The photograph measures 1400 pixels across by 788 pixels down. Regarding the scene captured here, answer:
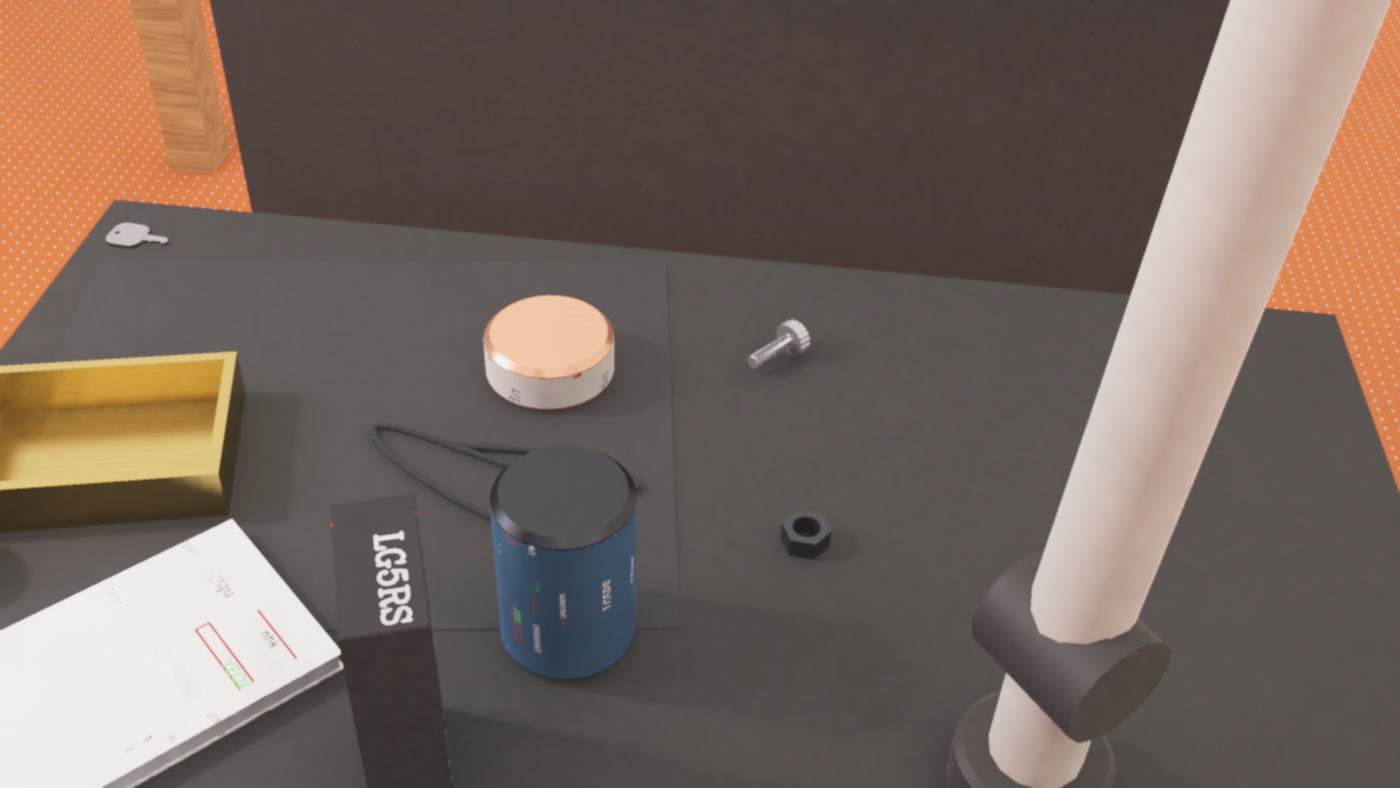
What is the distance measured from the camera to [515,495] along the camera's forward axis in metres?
0.728

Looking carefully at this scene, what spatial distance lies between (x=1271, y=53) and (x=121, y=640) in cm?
62.8

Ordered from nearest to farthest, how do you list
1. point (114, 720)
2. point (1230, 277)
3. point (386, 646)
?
point (1230, 277), point (386, 646), point (114, 720)

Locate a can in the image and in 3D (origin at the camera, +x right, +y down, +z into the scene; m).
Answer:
(549, 352), at (-0.097, -0.027, 0.932)

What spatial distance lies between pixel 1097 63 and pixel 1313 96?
2.580 ft

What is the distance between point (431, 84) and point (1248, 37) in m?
0.949

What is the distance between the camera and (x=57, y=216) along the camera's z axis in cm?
241.0

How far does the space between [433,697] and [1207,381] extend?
1.136 feet

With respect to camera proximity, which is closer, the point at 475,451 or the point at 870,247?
the point at 475,451

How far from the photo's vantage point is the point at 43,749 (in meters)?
0.719

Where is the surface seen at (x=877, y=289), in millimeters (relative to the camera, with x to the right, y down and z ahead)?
(129, -76, 1056)

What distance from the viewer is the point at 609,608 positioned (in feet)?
2.457

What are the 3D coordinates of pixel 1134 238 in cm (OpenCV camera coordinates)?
(39.7, -14.2, 132.3)

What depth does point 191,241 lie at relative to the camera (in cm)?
107.1

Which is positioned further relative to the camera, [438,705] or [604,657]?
[604,657]

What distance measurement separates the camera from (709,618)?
815 mm

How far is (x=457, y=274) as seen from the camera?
1050 mm

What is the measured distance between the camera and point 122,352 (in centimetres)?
97.1
